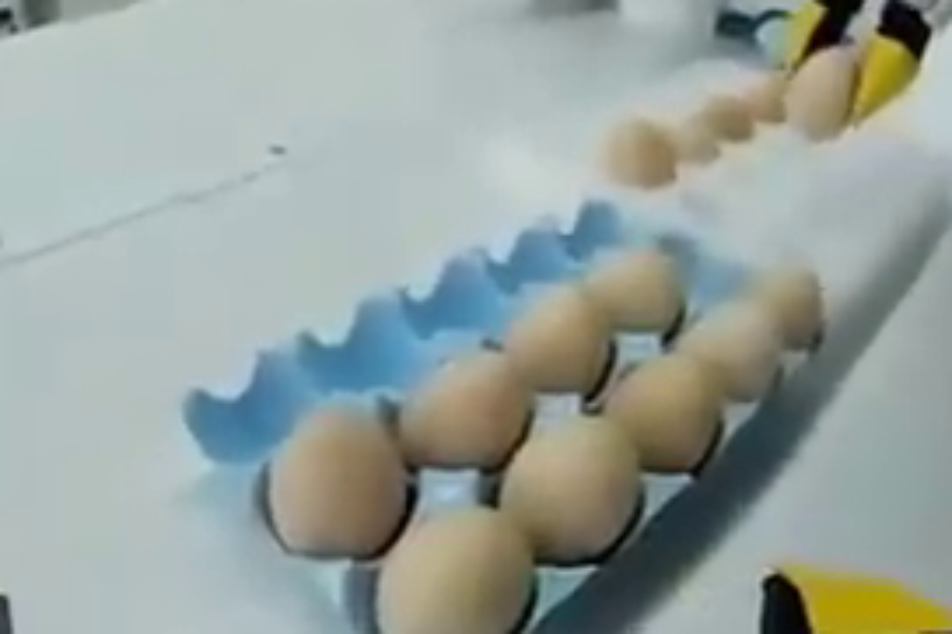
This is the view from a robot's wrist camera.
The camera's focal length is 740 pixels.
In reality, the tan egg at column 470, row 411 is 41 mm wide.
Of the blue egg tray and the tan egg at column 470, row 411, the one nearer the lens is the tan egg.
